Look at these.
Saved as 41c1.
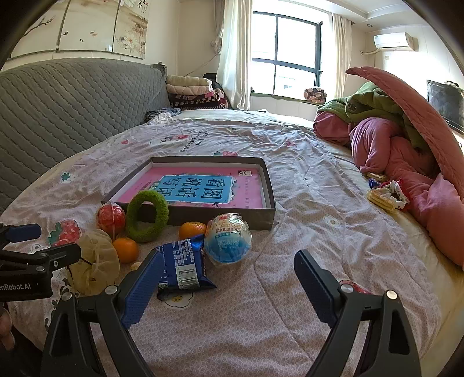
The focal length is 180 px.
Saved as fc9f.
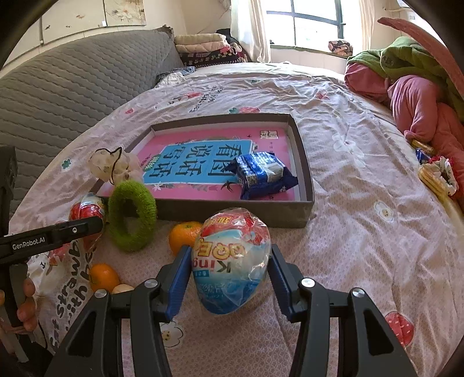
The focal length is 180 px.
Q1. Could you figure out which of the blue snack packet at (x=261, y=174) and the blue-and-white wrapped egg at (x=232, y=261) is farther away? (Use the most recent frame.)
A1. blue snack packet

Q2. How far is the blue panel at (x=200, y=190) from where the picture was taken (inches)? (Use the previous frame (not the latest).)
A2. 13.7

